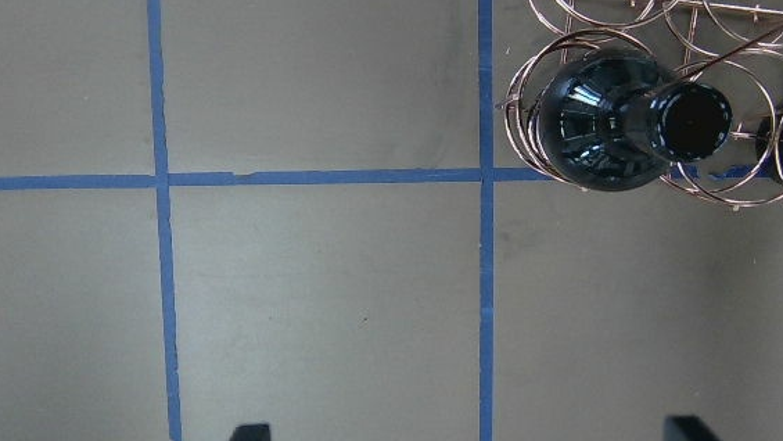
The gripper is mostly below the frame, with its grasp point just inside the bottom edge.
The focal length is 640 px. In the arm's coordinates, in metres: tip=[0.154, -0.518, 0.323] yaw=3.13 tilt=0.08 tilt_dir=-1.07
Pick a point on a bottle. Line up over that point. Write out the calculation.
Bottle: pixel (617, 119)
Where the gripper would land: (449, 254)
Gap right in the image ≈ 0.071 m
Gap up in the image ≈ 0.083 m
Image right, in the arm's axes = (cos(yaw), sin(yaw)) = (cos(3.13), sin(3.13)) = (-1.000, 0.012)
Image up, in the arm's axes = (-sin(yaw), cos(yaw)) = (-0.012, -1.000)
Move = gap right · image right + gap up · image up = 0.071 · (-1.000, 0.012) + 0.083 · (-0.012, -1.000) = (-0.072, -0.082) m
New position = tip + move = (0.154, -0.518) + (-0.072, -0.082) = (0.082, -0.600) m
Distance to move = √((-0.072)² + (-0.082)²) = 0.109 m
Lined up before moving (within 0.02 m)? 0.109 ≥ 0.02, so no
